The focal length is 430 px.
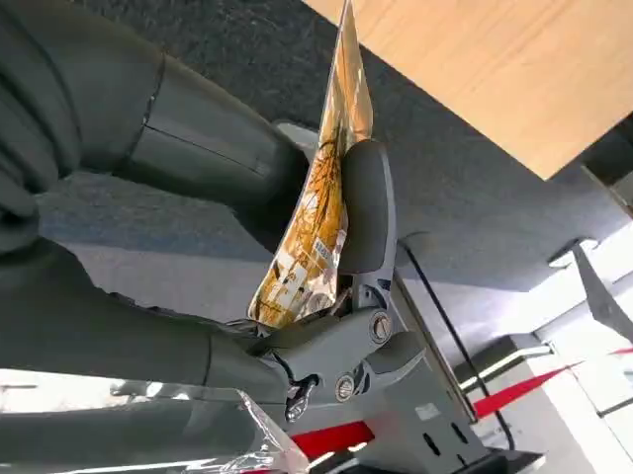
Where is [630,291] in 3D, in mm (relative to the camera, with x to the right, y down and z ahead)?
(3540, 617, 4614)

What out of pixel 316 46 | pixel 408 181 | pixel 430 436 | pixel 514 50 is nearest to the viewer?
pixel 514 50

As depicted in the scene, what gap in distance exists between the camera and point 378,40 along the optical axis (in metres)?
0.266

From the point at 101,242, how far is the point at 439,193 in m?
1.360

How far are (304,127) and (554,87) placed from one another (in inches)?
38.80

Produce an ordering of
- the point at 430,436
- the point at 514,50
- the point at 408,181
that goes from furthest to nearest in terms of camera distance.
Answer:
the point at 408,181 → the point at 430,436 → the point at 514,50

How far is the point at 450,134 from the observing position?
5.250 ft

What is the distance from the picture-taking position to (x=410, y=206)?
6.251 ft

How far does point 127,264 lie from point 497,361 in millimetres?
4425

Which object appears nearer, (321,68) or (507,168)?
(321,68)

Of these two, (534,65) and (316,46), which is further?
(316,46)

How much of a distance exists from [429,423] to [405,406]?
0.063m

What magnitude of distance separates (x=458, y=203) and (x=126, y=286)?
4.921ft

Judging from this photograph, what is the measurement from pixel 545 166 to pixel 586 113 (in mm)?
70

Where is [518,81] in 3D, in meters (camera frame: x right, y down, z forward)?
(0.166, -0.128, 0.343)

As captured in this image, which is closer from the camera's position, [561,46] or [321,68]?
[561,46]

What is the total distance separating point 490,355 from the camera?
4.824 meters

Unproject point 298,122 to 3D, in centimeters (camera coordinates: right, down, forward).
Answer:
(-5.3, -34.4, 129.2)

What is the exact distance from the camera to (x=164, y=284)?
171.2 centimetres

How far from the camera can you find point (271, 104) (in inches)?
47.34

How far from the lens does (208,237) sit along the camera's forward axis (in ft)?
5.173

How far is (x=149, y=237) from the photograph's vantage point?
147.3 cm

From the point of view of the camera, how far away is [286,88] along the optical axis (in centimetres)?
118.2
